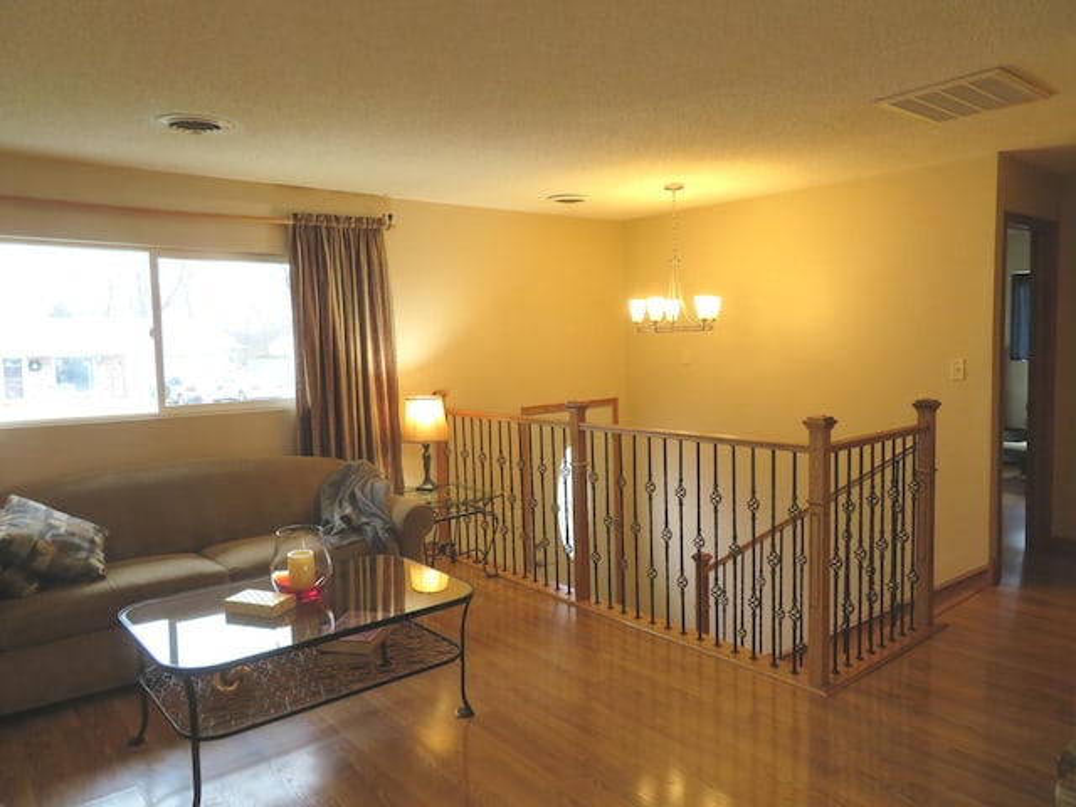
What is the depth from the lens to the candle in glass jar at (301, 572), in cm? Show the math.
Opposite edges: (301, 549), (301, 591)
Real span across the line of sight: about 15.7 cm
Span in pixels = 591 - 549 = 42 px
Focal length: about 780 px
Depth = focal length * real span / span in pixels = 780 * 15.7 / 42 = 291.6 cm
